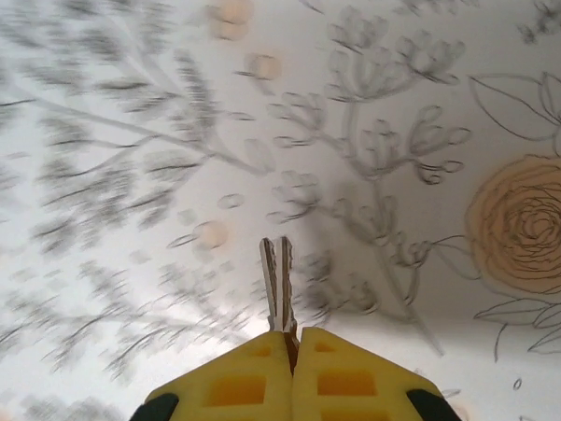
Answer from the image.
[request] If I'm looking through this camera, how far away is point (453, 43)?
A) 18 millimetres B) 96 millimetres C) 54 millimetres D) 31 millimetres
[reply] B
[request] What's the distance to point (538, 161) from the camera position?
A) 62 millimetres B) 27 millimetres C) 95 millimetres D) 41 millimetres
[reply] C
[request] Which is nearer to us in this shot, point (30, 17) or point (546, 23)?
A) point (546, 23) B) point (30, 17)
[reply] A
